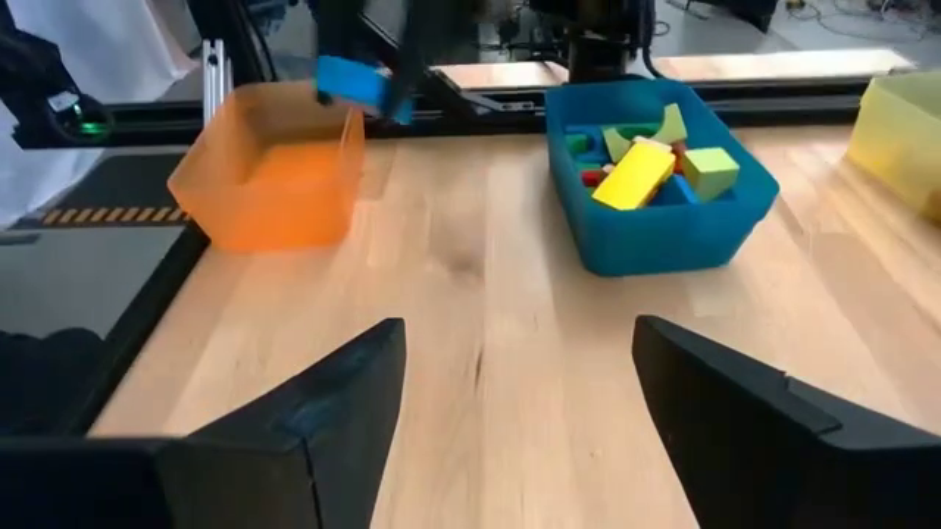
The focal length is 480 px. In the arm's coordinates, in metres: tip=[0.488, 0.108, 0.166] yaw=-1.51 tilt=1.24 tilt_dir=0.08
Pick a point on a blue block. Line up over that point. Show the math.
Blue block: at (350, 80)
Going straight down, the gripper lands: below the picture
Error right in the picture ≈ -0.061 m
Error up in the picture ≈ 0.134 m
Picture right, in the arm's axes = (cos(yaw), sin(yaw)) = (cos(-1.51), sin(-1.51)) = (0.061, -0.998)
Picture up, in the arm's axes = (-sin(yaw), cos(yaw)) = (0.998, 0.061)
Move = error right * picture right + error up * picture up = -0.061 * (0.061, -0.998) + 0.134 * (0.998, 0.061) = (0.130, 0.069) m
New position = tip + move = (0.488, 0.108) + (0.130, 0.069) = (0.618, 0.177) m
Distance to move = sqrt(0.130^2 + 0.069^2) = 0.147 m
Lined up to begin with (within 0.02 m)? 0.147 >= 0.02, so no
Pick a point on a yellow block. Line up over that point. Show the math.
Yellow block: at (625, 190)
Going straight down, the gripper lands: below the picture
Error right in the picture ≈ 0.088 m
Error up in the picture ≈ 0.201 m
Picture right, in the arm's axes = (cos(yaw), sin(yaw)) = (cos(-1.51), sin(-1.51)) = (0.061, -0.998)
Picture up, in the arm's axes = (-sin(yaw), cos(yaw)) = (0.998, 0.061)
Move = error right * picture right + error up * picture up = 0.088 * (0.061, -0.998) + 0.201 * (0.998, 0.061) = (0.206, -0.076) m
New position = tip + move = (0.488, 0.108) + (0.206, -0.076) = (0.694, 0.032) m
Distance to move = sqrt(0.206^2 + (-0.076)^2) = 0.220 m
Lined up to begin with (within 0.02 m)? 0.220 >= 0.02, so no
